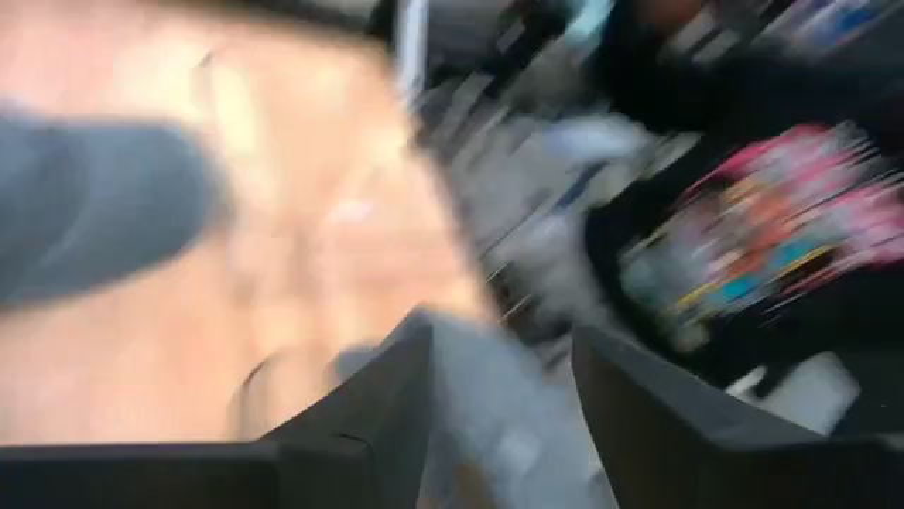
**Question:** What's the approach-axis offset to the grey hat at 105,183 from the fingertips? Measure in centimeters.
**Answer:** 20.9 cm

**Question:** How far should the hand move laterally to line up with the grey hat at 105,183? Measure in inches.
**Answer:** Left by 9.8 in

